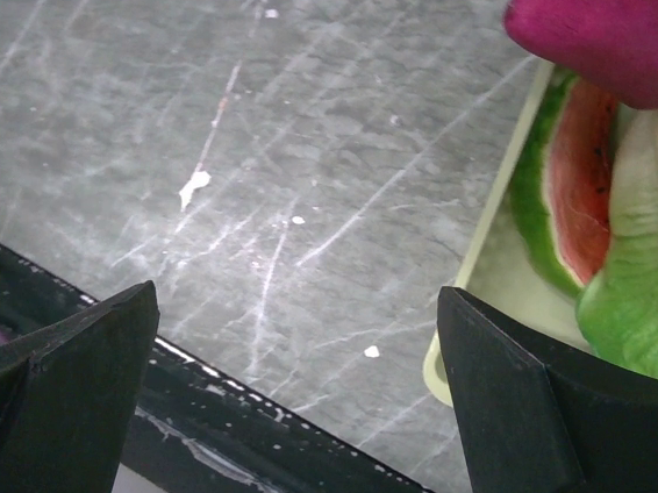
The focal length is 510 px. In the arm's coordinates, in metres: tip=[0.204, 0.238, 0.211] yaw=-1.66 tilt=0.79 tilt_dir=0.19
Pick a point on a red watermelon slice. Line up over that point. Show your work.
Red watermelon slice: pixel (559, 181)
Going straight down, the gripper lands at: (389, 225)
Gap right in the picture ≈ 0.099 m
Gap up in the picture ≈ 0.031 m
Picture right, in the arm's axes = (cos(yaw), sin(yaw)) = (cos(-1.66), sin(-1.66)) = (-0.089, -0.996)
Picture up, in the arm's axes = (-sin(yaw), cos(yaw)) = (0.996, -0.089)
Move = gap right * picture right + gap up * picture up = 0.099 * (-0.089, -0.996) + 0.031 * (0.996, -0.089) = (0.022, -0.101) m
Goal = tip + move = (0.204, 0.238) + (0.022, -0.101) = (0.226, 0.137) m
Distance to move = sqrt(0.022^2 + (-0.101)^2) = 0.103 m
Lined up before the move (within 0.02 m)? 0.103 >= 0.02, so no
